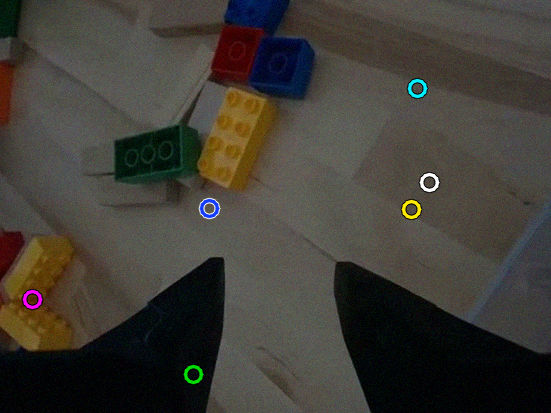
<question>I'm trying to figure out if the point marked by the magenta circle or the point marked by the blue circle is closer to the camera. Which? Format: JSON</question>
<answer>{"answer": "point marked by the blue circle"}</answer>
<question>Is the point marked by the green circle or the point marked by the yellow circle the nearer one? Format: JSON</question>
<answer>{"answer": "point marked by the green circle"}</answer>
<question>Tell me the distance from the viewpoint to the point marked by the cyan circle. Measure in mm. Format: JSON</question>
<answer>{"answer_mm": 223}</answer>
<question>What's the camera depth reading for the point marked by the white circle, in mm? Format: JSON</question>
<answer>{"answer_mm": 217}</answer>
